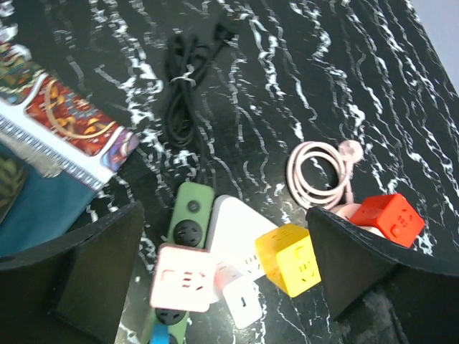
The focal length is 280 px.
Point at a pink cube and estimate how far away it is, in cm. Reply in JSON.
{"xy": [181, 276], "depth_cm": 28.4}
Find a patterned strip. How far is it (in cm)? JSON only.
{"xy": [61, 118], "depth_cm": 35.8}
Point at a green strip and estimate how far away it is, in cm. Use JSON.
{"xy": [188, 215], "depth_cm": 35.7}
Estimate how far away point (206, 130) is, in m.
0.415
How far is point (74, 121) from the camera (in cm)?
35.9
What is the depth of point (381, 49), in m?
0.537
